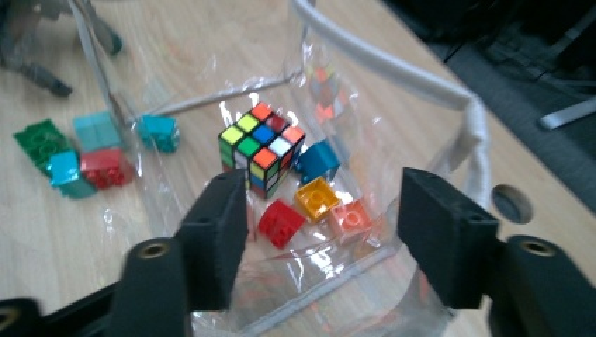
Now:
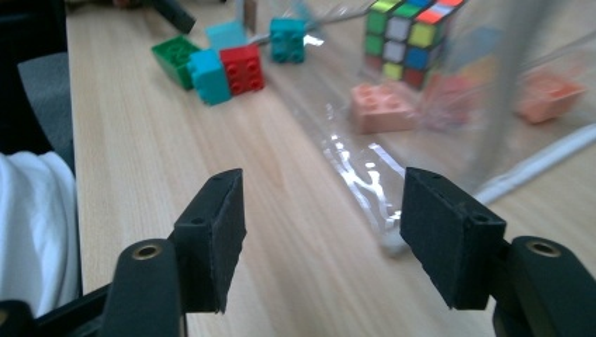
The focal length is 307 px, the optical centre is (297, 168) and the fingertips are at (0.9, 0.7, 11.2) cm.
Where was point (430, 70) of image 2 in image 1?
[273, 189]
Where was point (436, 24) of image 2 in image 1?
[266, 169]
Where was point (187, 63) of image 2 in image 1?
[48, 164]
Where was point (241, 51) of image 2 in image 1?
[103, 156]
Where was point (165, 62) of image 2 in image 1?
[26, 155]
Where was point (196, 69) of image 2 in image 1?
[54, 177]
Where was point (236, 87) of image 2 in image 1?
[101, 185]
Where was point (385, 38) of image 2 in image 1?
[235, 160]
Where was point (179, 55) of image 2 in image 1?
[42, 147]
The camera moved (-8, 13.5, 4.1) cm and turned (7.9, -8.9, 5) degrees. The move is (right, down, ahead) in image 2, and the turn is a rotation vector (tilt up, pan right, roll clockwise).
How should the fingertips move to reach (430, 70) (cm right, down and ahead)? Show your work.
Same point in image 1: (273, 189)
Lens distortion: small
With the camera's turn undone = (273, 189) rotated by (-7.9, 8.9, -5) degrees = (325, 232)
Shift in y = 232 - 70 = 162 px
Pixels from centre = 232 - 168 = 64 px
Depth = (focal length × move down - pixels from centre × move ahead) / shift = (307 × 13.5 - 64 × 4.1) / 162 = (4144.5 - 262.4) / 162 = 3882.1 / 162 = 24.0 cm
Right of the camera = (x - centre x) × depth / focal length = (430 - 297) × 24.0 / 307 = 10.4 cm
Down from the camera = (y - centre y) × depth / focal length = (70 - 168) × 24.0 / 307 = -7.7 cm
From the fingertips = (right, down, depth) - fingertips = (10.4, -7.7, 24.0) - (0.9, 0.7, 11.2) = (9.5, -8.4, 12.8) cm
Would the fingertips close on that exact spot? no
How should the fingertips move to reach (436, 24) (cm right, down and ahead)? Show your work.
Same point in image 1: (266, 169)
Lens distortion: small
With the camera's turn undone = (266, 169) rotated by (-7.9, 8.9, -5) degrees = (316, 212)
Shift in y = 212 - 24 = 188 px
Pixels from centre = 212 - 168 = 44 px
Depth = (focal length × move down - pixels from centre × move ahead) / shift = (307 × 13.5 - 44 × 4.1) / 188 = (4144.5 - 180.4) / 188 = 3964.1 / 188 = 21.1 cm
Right of the camera = (x - centre x) × depth / focal length = (436 - 297) × 21.1 / 307 = 9.6 cm
Down from the camera = (y - centre y) × depth / focal length = (24 - 168) × 21.1 / 307 = -9.9 cm
From the fingertips = (right, down, depth) - fingertips = (9.6, -9.9, 21.1) - (0.9, 0.7, 11.2) = (8.7, -10.6, 9.9) cm
Would the fingertips close on that exact spot? no
